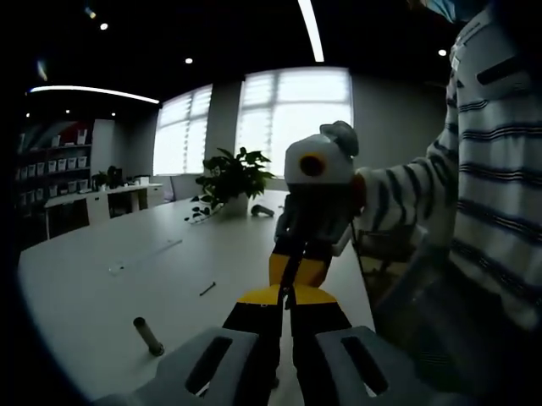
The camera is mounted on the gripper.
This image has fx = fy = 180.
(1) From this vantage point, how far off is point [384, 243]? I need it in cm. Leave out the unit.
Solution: 130.2
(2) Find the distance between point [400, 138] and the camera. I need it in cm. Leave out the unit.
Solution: 196.8
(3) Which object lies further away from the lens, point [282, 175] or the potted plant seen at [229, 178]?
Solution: point [282, 175]
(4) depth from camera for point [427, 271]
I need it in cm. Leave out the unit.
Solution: 20.9
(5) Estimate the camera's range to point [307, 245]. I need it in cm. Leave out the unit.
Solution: 16.6
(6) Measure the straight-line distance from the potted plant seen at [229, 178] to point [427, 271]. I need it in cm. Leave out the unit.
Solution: 86.1
